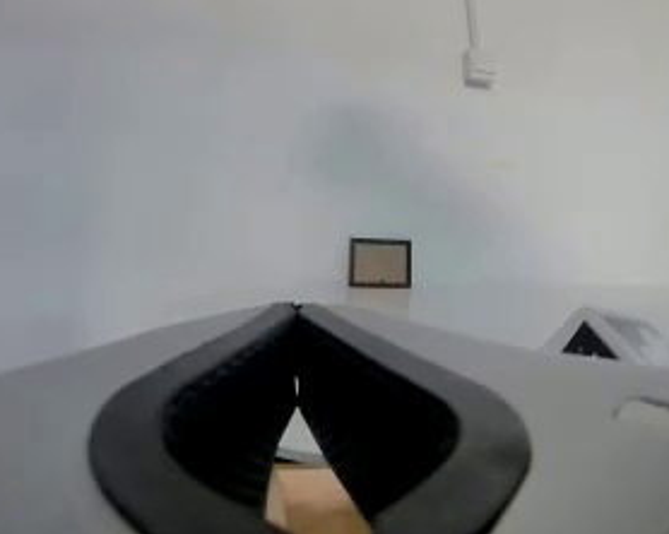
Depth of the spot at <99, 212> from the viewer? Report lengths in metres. 0.814m
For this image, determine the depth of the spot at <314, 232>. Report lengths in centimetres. 92.1cm
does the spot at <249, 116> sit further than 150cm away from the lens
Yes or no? No
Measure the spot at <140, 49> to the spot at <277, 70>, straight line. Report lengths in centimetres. 39.6cm
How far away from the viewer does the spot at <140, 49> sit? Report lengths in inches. 30.3in
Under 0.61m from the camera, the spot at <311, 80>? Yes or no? No
